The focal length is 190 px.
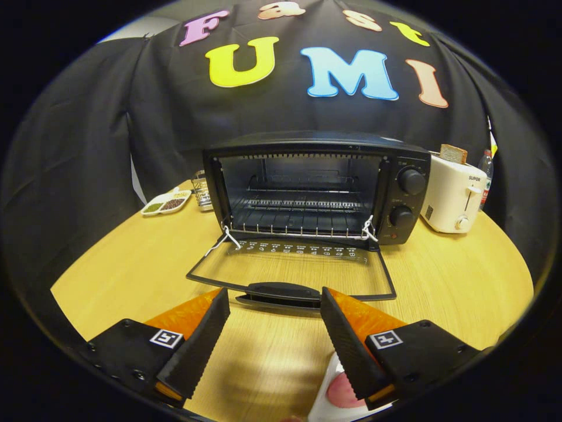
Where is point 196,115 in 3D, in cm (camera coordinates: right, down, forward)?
(-33.6, -43.9, 60.2)

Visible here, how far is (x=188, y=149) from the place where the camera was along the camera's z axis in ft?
2.24

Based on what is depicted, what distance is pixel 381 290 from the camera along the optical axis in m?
0.20

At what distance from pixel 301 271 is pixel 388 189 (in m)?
0.18

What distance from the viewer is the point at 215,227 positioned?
0.37 metres

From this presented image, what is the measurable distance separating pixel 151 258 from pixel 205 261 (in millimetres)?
128

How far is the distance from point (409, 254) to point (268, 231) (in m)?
0.24

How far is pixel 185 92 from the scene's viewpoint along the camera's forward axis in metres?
0.55

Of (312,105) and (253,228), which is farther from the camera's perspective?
(312,105)

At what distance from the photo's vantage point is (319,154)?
0.22 m

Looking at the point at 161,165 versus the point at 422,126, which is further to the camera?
the point at 161,165

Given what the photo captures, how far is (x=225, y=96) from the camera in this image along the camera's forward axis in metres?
0.56

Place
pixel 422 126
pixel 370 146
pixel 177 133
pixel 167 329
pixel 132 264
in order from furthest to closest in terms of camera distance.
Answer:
pixel 177 133 → pixel 422 126 → pixel 132 264 → pixel 370 146 → pixel 167 329

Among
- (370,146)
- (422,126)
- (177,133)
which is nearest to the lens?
(370,146)

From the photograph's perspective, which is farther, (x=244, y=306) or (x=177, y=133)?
(x=177, y=133)

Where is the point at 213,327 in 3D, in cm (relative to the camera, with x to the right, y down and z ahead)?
(-4.3, 8.4, 9.2)

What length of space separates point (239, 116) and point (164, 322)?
0.71 metres

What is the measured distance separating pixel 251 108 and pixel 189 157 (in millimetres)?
344

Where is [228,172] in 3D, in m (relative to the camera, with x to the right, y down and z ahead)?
(-0.081, -0.069, 0.277)

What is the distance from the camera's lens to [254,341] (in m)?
0.16

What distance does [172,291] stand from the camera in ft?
0.73

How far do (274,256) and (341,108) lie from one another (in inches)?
23.58

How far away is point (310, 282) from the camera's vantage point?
0.24 m
